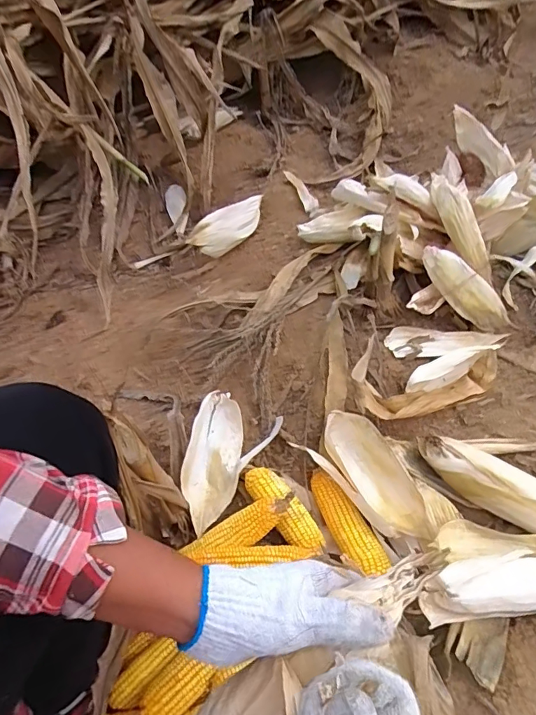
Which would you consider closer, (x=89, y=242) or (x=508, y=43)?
(x=89, y=242)

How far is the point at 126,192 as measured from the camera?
3.839 ft

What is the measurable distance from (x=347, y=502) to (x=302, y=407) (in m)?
0.183

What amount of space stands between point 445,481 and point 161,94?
1033mm

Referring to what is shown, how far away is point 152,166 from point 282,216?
0.401 metres

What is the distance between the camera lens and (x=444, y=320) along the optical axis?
903 mm

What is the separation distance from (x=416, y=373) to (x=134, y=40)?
0.955 meters

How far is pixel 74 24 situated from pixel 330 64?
2.215 feet

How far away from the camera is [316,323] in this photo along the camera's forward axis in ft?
2.828

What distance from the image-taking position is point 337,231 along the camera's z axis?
974 mm

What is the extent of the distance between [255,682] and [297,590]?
0.073 metres

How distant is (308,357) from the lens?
81.8cm

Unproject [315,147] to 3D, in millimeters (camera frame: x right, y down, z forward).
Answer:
(133, -571, 1337)

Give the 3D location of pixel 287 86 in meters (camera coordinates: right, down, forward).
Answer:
(0.060, -0.768, 1.406)

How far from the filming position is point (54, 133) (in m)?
1.073

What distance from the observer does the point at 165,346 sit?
853 mm

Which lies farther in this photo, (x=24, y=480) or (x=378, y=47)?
(x=378, y=47)

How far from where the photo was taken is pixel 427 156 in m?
1.263

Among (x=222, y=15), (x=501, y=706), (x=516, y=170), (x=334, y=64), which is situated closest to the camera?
(x=501, y=706)

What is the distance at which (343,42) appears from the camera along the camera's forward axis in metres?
1.211

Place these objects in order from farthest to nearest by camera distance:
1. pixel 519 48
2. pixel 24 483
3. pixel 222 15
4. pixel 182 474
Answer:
pixel 519 48 > pixel 222 15 > pixel 182 474 > pixel 24 483

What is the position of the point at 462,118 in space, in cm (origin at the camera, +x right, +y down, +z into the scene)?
(39.2, -47.6, 96.4)

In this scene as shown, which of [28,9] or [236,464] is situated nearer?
[236,464]
